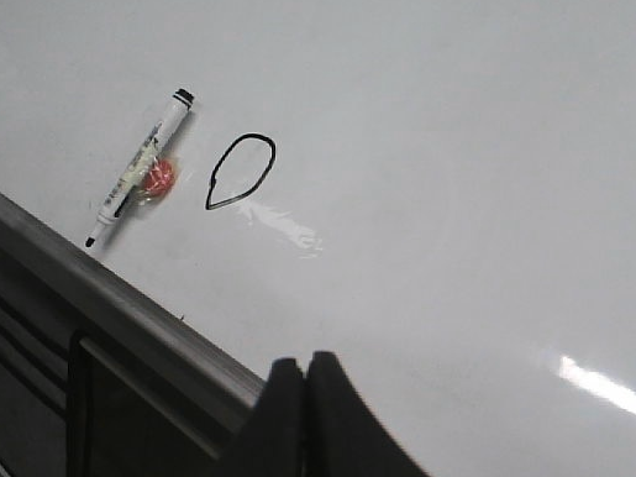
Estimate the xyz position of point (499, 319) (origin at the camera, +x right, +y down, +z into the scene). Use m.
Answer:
(0.099, 0.044, 0.333)

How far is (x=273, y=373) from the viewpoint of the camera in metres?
0.102

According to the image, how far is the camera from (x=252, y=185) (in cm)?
42.9

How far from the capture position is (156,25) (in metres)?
0.513

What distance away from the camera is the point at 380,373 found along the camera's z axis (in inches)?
13.93

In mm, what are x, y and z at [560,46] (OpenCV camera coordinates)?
(143, -113, 362)

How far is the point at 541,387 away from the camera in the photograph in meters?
0.315

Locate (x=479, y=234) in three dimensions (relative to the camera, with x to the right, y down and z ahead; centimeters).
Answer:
(9.3, -0.3, 35.1)

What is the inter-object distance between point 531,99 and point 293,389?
0.313m

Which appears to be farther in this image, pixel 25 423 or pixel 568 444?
pixel 25 423

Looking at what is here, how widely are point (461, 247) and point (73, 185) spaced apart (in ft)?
1.077

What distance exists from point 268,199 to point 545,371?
0.680 feet

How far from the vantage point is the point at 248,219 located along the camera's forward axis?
1.386ft

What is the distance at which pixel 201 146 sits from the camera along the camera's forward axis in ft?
1.501

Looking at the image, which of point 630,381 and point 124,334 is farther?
point 124,334

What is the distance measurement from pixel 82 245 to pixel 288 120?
0.197 m

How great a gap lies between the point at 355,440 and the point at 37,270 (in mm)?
512

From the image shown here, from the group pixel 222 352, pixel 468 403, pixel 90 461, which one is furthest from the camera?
pixel 90 461

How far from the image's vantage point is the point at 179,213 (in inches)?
17.69

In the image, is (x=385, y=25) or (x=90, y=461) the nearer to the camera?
(x=385, y=25)

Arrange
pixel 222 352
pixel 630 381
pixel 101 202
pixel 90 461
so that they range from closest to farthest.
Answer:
pixel 630 381
pixel 222 352
pixel 101 202
pixel 90 461

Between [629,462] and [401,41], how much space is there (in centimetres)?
28.1

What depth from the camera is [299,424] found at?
0.286 ft
